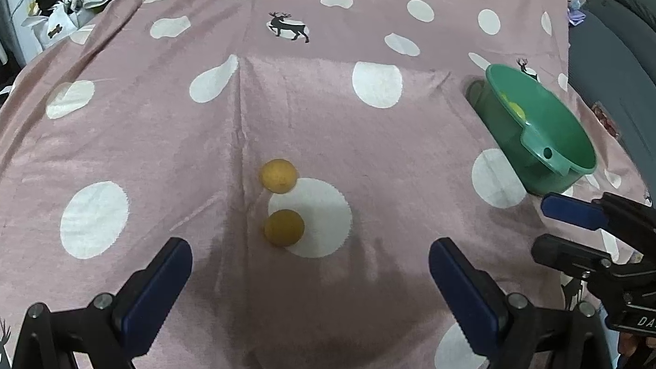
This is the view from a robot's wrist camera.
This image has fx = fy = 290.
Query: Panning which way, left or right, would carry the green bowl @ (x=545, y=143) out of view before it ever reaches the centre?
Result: left
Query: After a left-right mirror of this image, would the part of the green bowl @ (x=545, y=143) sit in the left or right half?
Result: left
